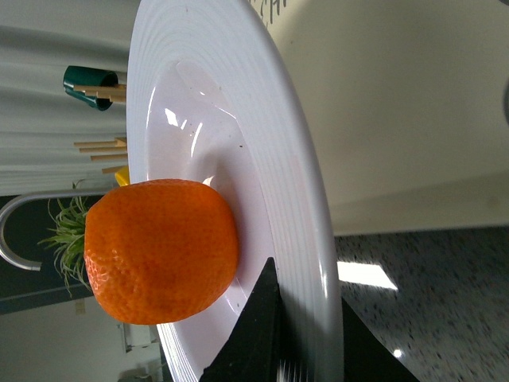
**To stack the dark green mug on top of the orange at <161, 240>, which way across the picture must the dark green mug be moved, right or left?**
right

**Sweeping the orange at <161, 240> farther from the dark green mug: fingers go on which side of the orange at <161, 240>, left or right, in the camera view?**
left

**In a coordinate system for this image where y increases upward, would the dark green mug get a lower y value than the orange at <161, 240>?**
no

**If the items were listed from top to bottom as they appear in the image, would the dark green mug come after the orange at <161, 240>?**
no

